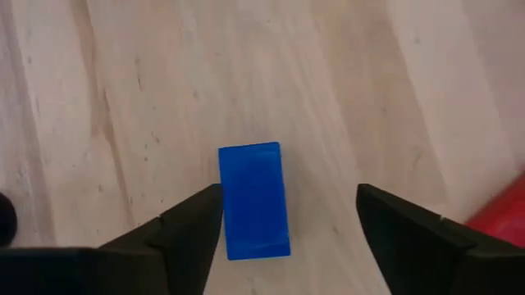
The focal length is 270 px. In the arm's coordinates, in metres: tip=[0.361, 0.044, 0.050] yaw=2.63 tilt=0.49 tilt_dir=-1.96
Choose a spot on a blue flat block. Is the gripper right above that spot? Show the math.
Blue flat block: at (255, 201)
Where the gripper would land: (287, 191)
Offset right in the image ≈ -0.017 m
Offset up in the image ≈ -0.005 m
Image right, in the arm's axes = (cos(yaw), sin(yaw)) = (cos(2.63), sin(2.63)) = (-0.872, 0.490)
Image up, in the arm's axes = (-sin(yaw), cos(yaw)) = (-0.490, -0.872)
Move = offset right · image right + offset up · image up = -0.017 · (-0.872, 0.490) + (-0.005) · (-0.490, -0.872) = (0.017, -0.004) m
New position = tip + move = (0.361, 0.044) + (0.017, -0.004) = (0.378, 0.040) m
Length of the move = √(0.017² + (-0.004)²) = 0.017 m
Lined up (within 0.02 m)? 0.017 < 0.02, so yes
